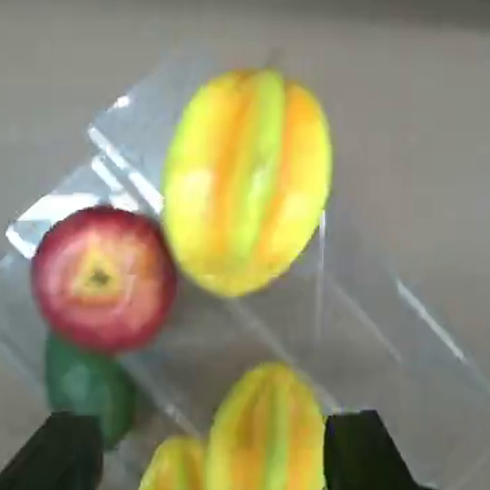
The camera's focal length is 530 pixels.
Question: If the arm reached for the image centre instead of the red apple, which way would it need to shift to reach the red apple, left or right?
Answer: left

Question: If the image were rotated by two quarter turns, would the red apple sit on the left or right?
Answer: right

